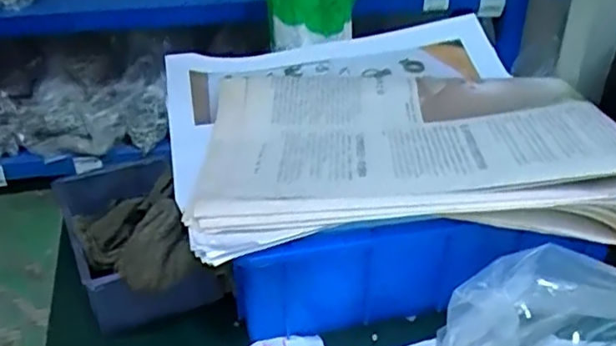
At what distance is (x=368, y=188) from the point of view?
37.5 cm

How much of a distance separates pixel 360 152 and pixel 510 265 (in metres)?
0.124

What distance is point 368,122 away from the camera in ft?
1.504

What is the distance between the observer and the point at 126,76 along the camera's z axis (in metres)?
1.917

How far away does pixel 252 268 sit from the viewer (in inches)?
13.99

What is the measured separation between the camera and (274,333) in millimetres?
397

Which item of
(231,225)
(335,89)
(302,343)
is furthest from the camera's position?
(335,89)

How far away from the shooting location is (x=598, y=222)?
1.192ft

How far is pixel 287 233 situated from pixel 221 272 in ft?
0.213

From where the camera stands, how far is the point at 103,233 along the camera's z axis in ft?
1.346

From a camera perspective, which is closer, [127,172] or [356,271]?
[356,271]

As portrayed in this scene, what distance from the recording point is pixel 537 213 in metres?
0.359

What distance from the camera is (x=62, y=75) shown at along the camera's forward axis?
2.187m

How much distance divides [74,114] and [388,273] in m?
1.912

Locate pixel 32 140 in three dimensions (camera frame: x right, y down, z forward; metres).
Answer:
(-1.011, -0.119, 2.210)

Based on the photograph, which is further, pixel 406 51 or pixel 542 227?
pixel 406 51

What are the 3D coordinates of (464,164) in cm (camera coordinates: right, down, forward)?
(9.8, -0.5, 38.5)

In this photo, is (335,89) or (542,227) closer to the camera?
(542,227)

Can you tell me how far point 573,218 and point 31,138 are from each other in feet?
7.187

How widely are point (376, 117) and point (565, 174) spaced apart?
0.498 feet

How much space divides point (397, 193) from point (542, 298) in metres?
0.102

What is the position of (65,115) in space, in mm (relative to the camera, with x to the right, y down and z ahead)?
(-839, -199, 2092)

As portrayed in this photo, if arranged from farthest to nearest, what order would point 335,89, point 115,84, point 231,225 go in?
point 115,84 → point 335,89 → point 231,225
